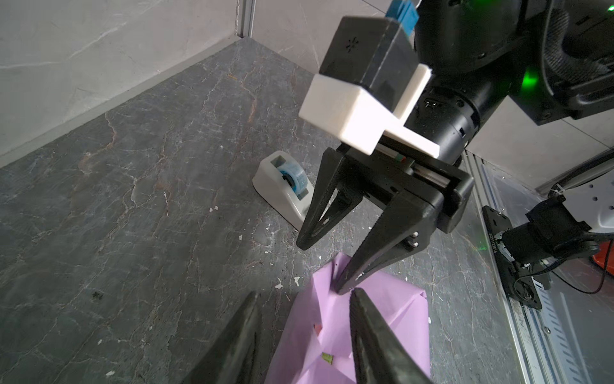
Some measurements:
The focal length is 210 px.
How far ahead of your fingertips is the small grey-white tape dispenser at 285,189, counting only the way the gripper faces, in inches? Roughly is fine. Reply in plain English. The fingertips would come level with the small grey-white tape dispenser at 285,189 after a forward move of 8 in.
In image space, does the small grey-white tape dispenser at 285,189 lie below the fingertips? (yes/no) No.
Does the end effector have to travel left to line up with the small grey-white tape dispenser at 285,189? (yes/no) yes
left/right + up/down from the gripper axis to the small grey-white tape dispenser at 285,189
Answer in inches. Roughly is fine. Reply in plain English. The sideways and vertical offset from the gripper's axis to the small grey-white tape dispenser at 285,189 is 1 in left and 2 in down.
